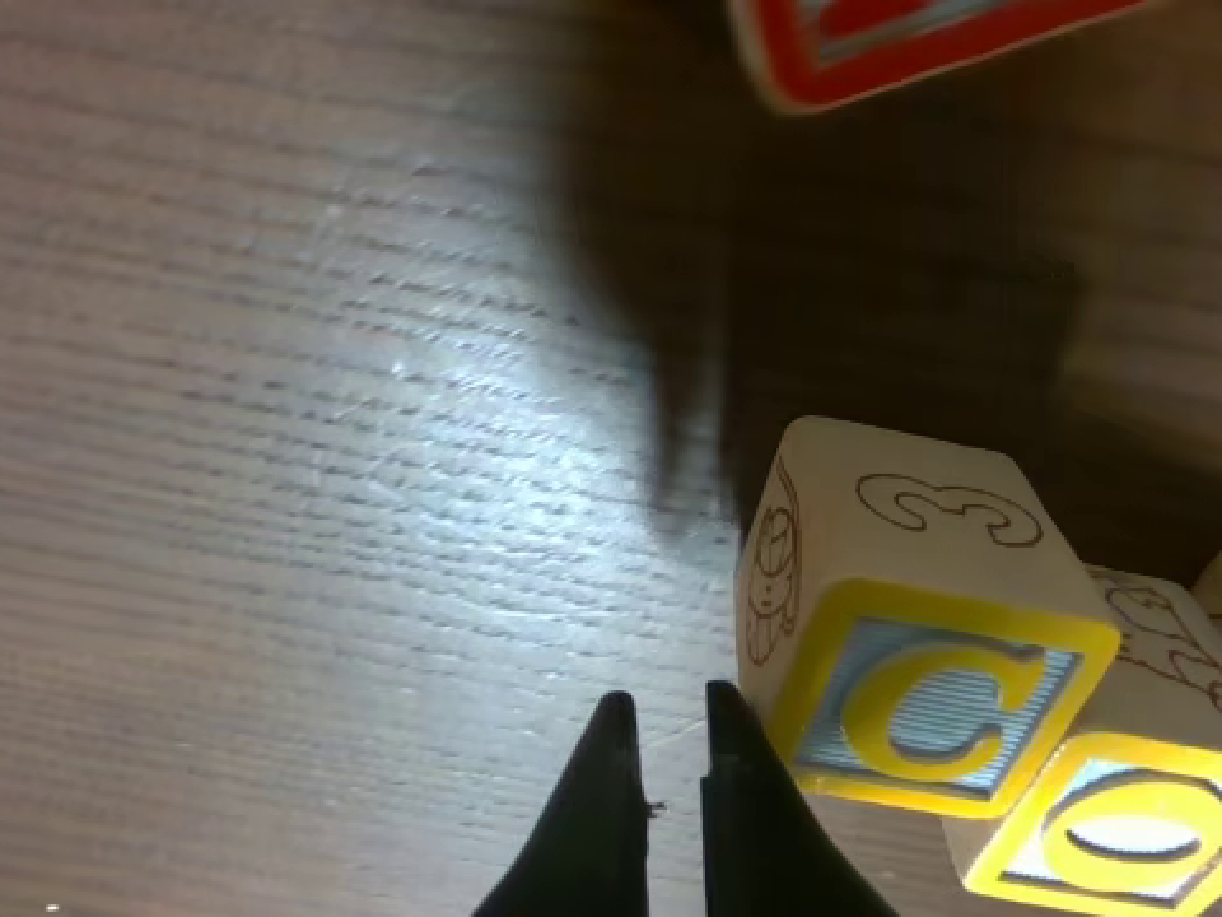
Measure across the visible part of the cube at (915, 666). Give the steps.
Physical span ≈ 4.1 cm
Endpoints: (887, 804), (961, 447)
Apparent span = √((961 - 887)² + (804 - 447)²) = 365 px
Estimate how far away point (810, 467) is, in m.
0.089
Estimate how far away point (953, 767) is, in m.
0.083
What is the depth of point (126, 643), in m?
0.125
